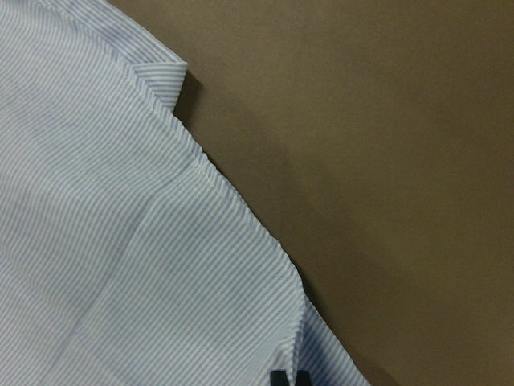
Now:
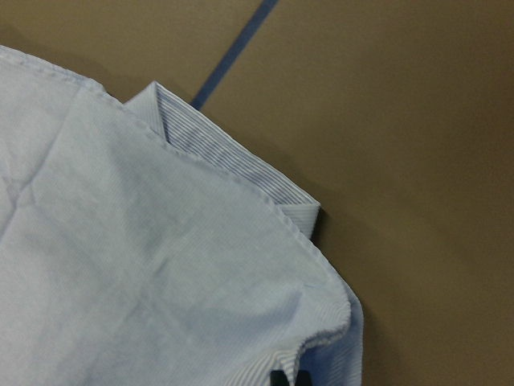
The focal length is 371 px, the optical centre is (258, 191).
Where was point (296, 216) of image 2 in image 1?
[153, 79]
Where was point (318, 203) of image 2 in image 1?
[184, 63]
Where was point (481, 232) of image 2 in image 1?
[402, 103]
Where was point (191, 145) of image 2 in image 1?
out of view
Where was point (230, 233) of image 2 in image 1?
[70, 107]
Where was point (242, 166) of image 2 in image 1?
[93, 19]
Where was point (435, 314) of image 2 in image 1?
[336, 219]
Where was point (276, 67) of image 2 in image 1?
out of view
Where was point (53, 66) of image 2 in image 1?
out of view
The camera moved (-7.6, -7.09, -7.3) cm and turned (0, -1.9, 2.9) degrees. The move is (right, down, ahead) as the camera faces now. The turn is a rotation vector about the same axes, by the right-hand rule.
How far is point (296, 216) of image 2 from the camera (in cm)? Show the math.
In image 1: (153, 79)
Lens distortion: small
Without the rotation = (153, 79) rotated by (0, 1.9, -2.9) degrees = (161, 85)
Shift in x = 161 - 296 = -135 px
Pixels from centre = 161 - 258 = -97 px
Depth = (focal length · move right - pixels from centre · move ahead) / shift = (371 · (-7.6) - (-97) · (-7.3)) / (-135) = (-2819.6 - 708.1) / (-135) = -3527.7 / (-135) = 26.1 cm
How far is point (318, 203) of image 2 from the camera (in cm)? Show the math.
In image 1: (184, 63)
Lens distortion: small
Without the rotation = (184, 63) rotated by (0, 1.9, -2.9) degrees = (190, 67)
Shift in y = 67 - 203 = -136 px
Pixels from centre = 67 - 191 = -124 px
Depth = (focal length · move down - pixels from centre · move ahead) / shift = (371 · (-7.09) - (-124) · (-7.3)) / (-136) = (-2630.39 - 905.2) / (-136) = -3535.59 / (-136) = 26.0 cm
